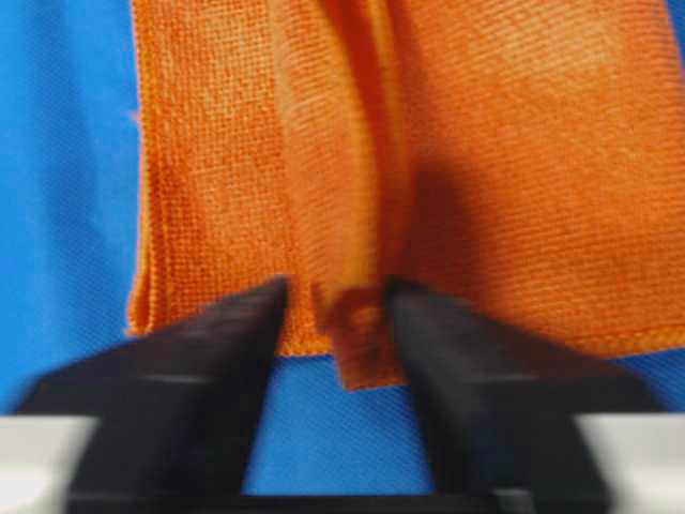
What's the distance to pixel x=67, y=211 from the camera position?
Answer: 197 millimetres
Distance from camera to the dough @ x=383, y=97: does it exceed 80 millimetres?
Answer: No dough visible
quick q: the towel @ x=514, y=140 under 300 millimetres from the cam?
Answer: Yes
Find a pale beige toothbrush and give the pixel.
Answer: Not visible
